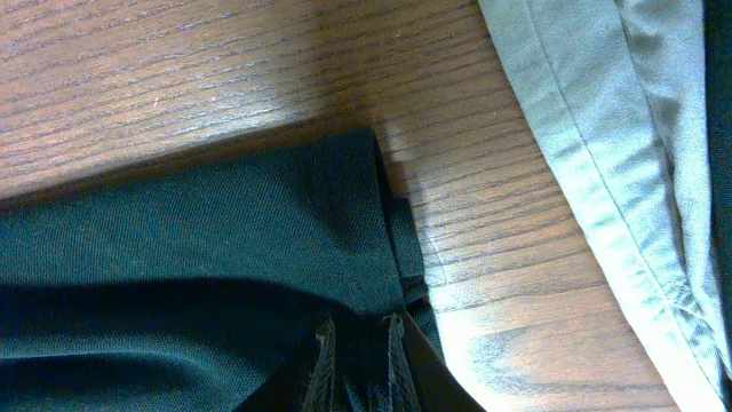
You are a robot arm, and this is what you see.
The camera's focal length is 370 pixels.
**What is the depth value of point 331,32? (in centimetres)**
It's 11.0 cm away.

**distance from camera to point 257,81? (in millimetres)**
About 116 mm.

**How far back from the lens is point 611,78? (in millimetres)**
It's roughly 112 mm from the lens.

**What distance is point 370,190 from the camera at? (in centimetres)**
Somewhere near 11.8 cm.

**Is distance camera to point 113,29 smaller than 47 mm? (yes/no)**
No.

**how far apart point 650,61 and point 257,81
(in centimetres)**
Around 11.3 cm.

